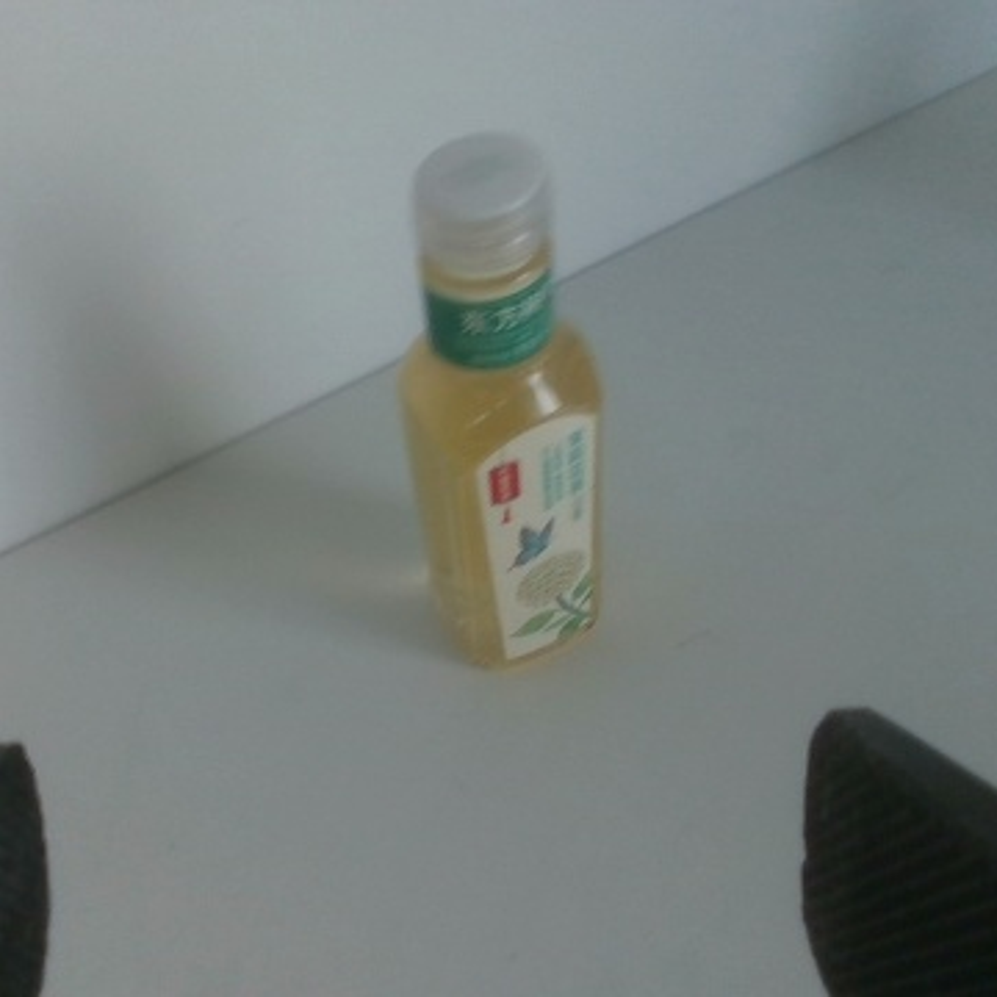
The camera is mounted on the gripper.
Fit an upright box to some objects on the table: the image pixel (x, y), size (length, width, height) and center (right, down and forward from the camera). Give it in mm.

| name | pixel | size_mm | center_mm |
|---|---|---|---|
| yellow tea bottle | [502, 397] | [63, 39, 210] | [0, -14, 426] |

